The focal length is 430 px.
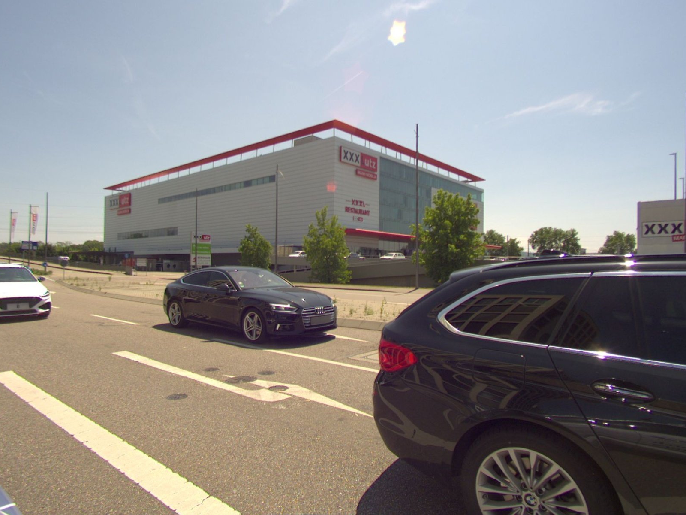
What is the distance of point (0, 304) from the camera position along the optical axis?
10119 millimetres

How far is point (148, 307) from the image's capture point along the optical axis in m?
14.5

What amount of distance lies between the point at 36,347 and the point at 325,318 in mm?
5090

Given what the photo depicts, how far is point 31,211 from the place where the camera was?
7062 cm

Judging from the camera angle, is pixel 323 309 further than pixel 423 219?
No

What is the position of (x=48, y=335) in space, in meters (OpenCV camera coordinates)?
(-5.90, 1.53, 8.17)

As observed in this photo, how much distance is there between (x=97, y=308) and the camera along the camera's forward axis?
14.1 metres

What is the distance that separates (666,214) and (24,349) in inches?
1447

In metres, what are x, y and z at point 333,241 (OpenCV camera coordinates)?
(-0.97, -1.49, 41.94)

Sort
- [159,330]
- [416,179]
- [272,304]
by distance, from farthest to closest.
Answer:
[416,179] > [159,330] > [272,304]

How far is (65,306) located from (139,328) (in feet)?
23.8

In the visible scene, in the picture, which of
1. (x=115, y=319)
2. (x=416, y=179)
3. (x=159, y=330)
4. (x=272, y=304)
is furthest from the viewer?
(x=416, y=179)

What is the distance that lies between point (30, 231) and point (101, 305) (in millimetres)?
71893

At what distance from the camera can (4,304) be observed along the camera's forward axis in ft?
33.7

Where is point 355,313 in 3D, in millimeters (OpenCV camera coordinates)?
(323, 1414, 11284)

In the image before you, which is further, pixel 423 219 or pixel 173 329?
pixel 423 219

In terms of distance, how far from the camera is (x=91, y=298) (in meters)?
18.8

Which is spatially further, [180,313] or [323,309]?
[180,313]

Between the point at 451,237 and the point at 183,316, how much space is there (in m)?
27.0

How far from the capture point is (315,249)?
4395 cm

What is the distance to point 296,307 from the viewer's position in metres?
7.39

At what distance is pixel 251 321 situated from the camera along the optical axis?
7.59m

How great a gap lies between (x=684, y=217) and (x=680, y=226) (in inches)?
24.3
